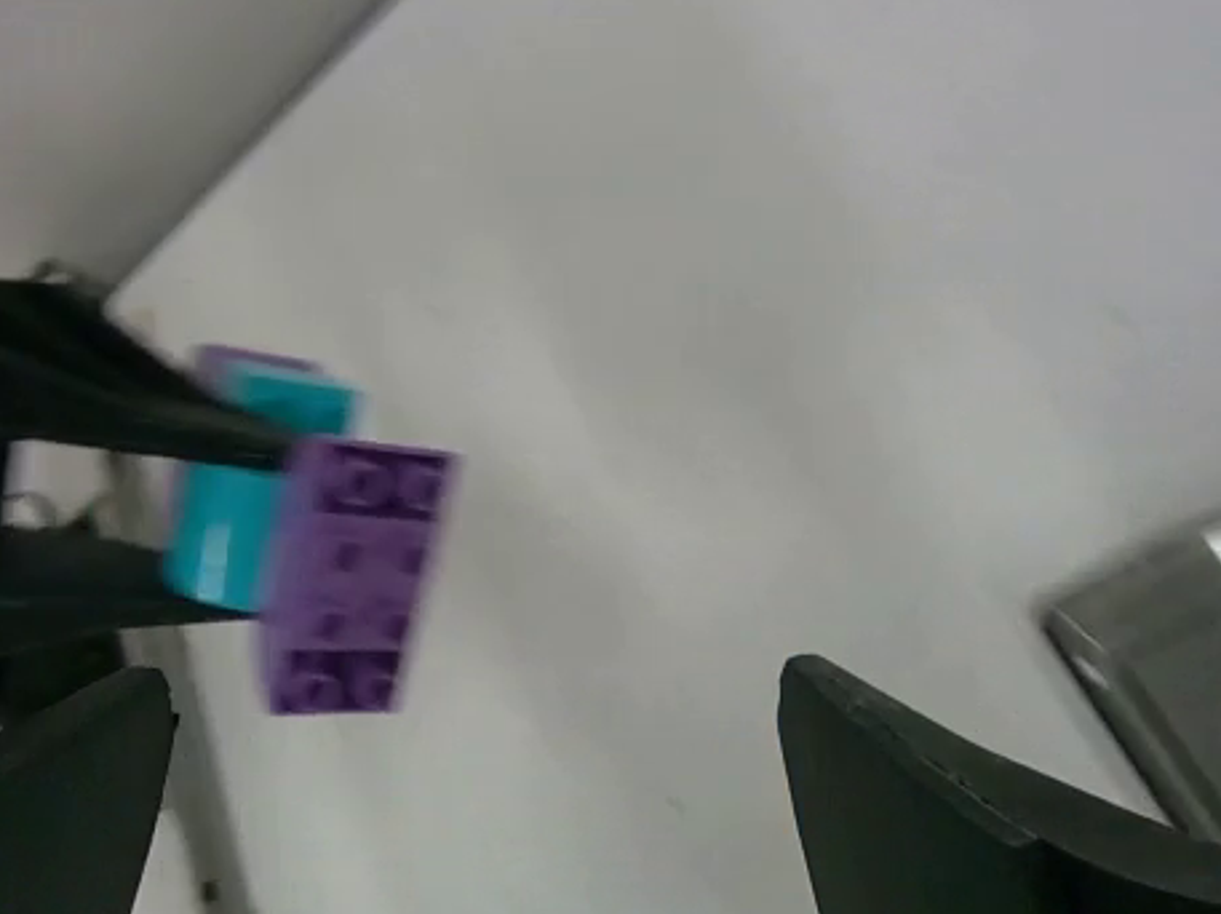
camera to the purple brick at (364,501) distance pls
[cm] about 22.0cm
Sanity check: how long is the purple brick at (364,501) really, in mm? about 60mm
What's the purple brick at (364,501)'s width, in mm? about 33mm
